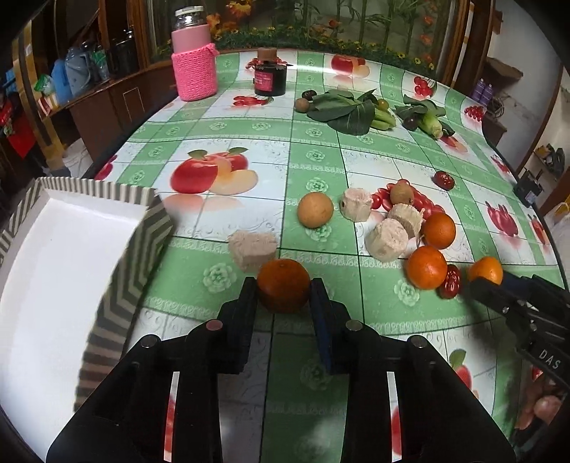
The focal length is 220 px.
The orange @ (284, 282) measures 27mm across.
Of the pink knitted jar and the orange @ (284, 282), the camera is farther from the pink knitted jar.
